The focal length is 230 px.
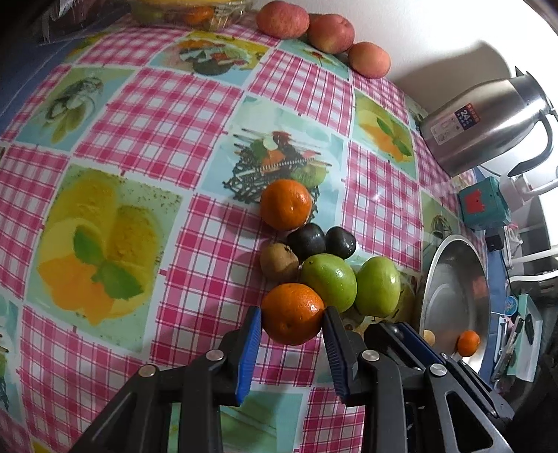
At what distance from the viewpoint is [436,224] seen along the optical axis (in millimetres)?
257

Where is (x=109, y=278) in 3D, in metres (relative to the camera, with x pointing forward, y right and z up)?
(0.118, -0.113, -0.030)

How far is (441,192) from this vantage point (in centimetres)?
28.7

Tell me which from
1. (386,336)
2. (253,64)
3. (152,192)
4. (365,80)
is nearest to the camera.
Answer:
(386,336)

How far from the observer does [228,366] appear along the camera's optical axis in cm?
6.8

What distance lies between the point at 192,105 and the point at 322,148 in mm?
130

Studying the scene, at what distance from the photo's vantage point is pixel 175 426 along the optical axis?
0.094 m

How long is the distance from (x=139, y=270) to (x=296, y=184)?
4.74 inches

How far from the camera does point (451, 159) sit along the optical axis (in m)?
0.295

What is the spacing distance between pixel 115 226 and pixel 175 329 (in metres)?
0.082

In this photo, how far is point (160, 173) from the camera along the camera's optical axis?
15.1 cm

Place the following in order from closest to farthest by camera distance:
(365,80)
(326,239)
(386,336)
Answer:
(386,336) → (326,239) → (365,80)

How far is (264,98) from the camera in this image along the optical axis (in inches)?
8.08

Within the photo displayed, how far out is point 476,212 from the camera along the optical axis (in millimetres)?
274

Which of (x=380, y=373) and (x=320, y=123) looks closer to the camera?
(x=380, y=373)

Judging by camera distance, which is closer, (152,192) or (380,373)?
(380,373)

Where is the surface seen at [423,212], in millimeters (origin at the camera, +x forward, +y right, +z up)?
(251, 183, 22)

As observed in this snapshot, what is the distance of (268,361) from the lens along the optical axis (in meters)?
0.139

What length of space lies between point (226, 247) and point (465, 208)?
0.388m

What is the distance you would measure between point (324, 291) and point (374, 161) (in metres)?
0.177

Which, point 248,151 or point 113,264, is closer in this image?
point 113,264

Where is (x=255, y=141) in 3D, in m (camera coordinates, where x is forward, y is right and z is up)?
(0.188, -0.021, 0.074)

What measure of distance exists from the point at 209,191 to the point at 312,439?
0.705 feet
